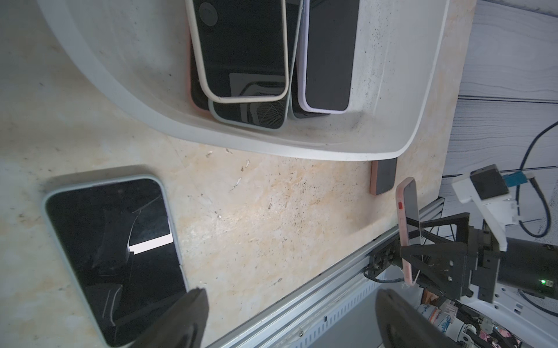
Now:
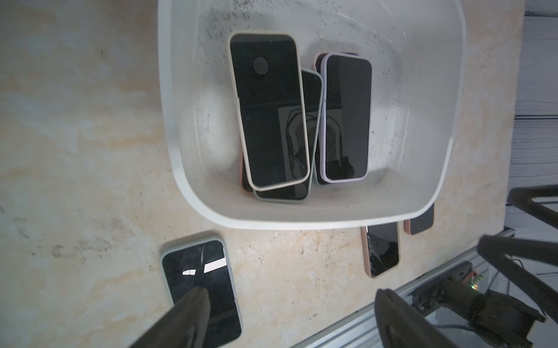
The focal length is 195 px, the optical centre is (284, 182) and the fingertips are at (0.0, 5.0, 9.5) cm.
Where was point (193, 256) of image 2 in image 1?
[110, 202]
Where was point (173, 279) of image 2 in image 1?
[70, 235]
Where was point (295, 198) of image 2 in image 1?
[266, 126]
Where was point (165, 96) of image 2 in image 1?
out of view
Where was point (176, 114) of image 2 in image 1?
out of view
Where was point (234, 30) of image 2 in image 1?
out of view
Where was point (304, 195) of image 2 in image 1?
[278, 123]
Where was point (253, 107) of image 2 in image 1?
out of view
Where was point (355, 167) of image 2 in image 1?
[338, 95]
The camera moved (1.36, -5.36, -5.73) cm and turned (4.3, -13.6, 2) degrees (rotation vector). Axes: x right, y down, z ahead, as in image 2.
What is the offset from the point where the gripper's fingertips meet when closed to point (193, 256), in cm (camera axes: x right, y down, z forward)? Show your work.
In image 1: (110, 202)
Lens distortion: small, but non-square pixels can throw off triangulation
Depth ~ 23.7 cm
Right of the camera ~ -11.0 cm
Down from the camera ~ 8.4 cm
From the fingertips = (right, down, depth) - fingertips = (-11.0, 8.4, 23.7) - (0.0, 5.0, 9.5) = (-11.0, 3.4, 14.2) cm
Would the fingertips close on that exact spot? no
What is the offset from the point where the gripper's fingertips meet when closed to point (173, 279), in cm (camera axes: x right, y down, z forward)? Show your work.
In image 1: (70, 235)
Lens distortion: small, but non-square pixels can throw off triangulation
Depth ~ 23.3 cm
Right of the camera ~ -13.4 cm
Down from the camera ~ 10.9 cm
From the fingertips = (right, down, depth) - fingertips = (-13.4, 10.9, 23.3) - (0.0, 5.0, 9.5) = (-13.4, 5.9, 13.8) cm
Would the fingertips close on that exact spot? no
